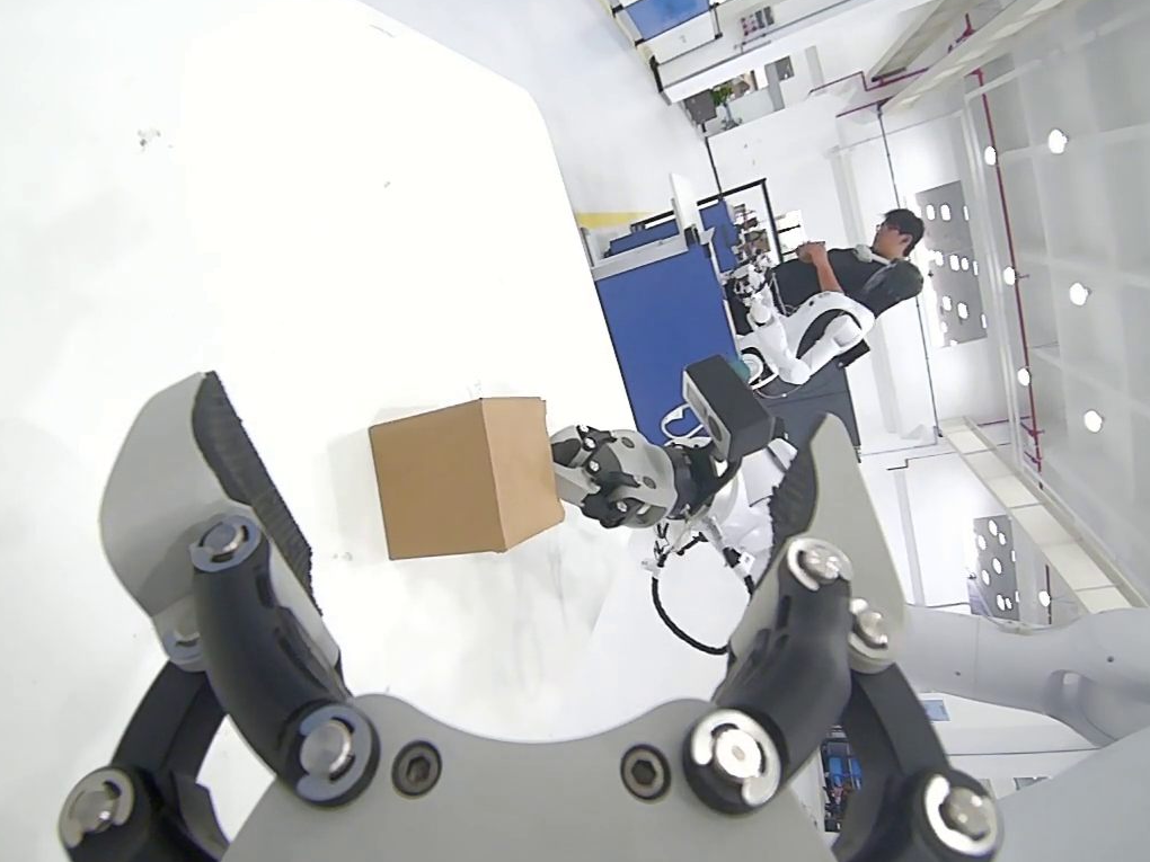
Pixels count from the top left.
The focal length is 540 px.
Input: Let's figure out how wide the carton is. (Unit: metres) Reply in plain English.
Output: The real-world width of the carton is close to 0.106 m.
